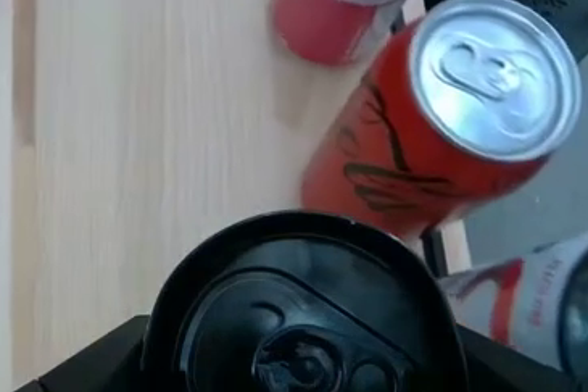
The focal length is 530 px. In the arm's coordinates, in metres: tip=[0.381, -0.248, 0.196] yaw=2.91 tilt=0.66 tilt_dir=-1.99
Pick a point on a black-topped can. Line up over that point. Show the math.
Black-topped can: at (306, 391)
Where the gripper would land: (293, 340)
Offset right in the image ≈ -0.003 m
Offset up in the image ≈ -0.011 m
Image right, in the arm's axes = (cos(yaw), sin(yaw)) = (cos(2.91), sin(2.91)) = (-0.973, 0.230)
Image up, in the arm's axes = (-sin(yaw), cos(yaw)) = (-0.230, -0.973)
Move = offset right × image right + offset up × image up = -0.003 × (-0.973, 0.230) + (-0.011) × (-0.230, -0.973) = (0.005, 0.010) m
New position = tip + move = (0.381, -0.248) + (0.005, 0.010) = (0.386, -0.238) m
Distance to move = √(0.005² + 0.010²) = 0.011 m
Lined up before moving (within 0.02 m)? 0.011 < 0.02, so yes
